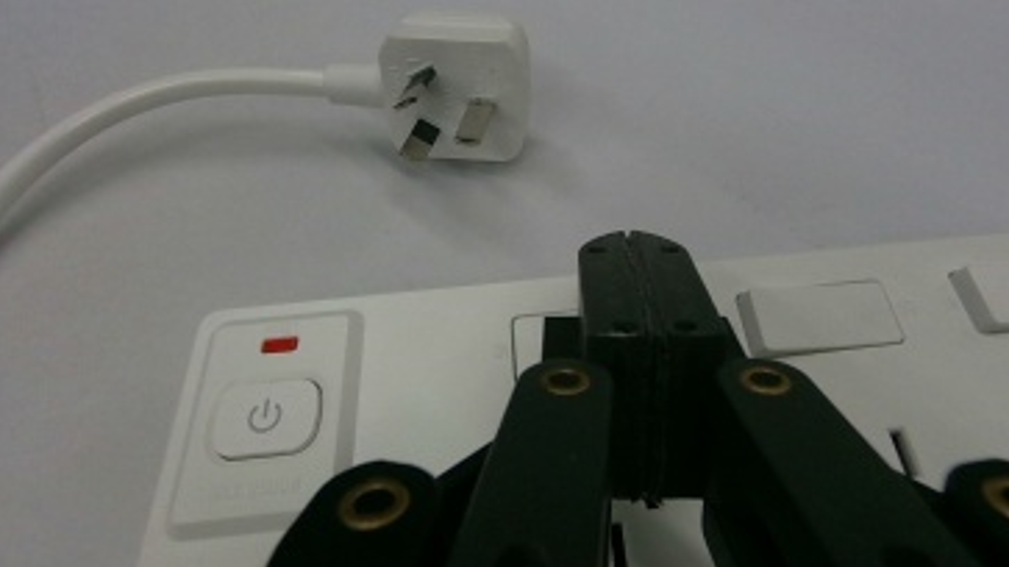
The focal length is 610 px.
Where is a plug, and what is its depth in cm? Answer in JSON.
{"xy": [454, 56], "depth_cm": 14.9}
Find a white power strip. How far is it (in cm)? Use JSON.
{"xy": [982, 343], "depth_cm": 11.4}
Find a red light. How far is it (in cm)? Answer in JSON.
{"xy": [276, 346], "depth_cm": 11.3}
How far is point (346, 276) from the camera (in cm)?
15.3
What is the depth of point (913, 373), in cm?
11.1
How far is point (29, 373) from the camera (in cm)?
13.9
